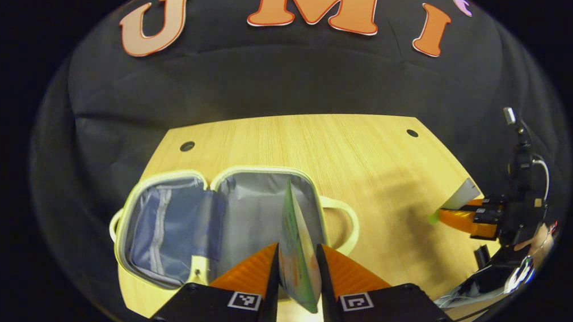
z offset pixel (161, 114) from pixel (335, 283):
49.7 cm.
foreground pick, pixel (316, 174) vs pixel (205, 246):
Pixel (205, 246).
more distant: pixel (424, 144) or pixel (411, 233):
Pixel (424, 144).
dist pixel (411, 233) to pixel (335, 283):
38.5 cm.
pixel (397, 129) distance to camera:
64.3 cm.
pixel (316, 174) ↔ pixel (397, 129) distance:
45.4 cm.
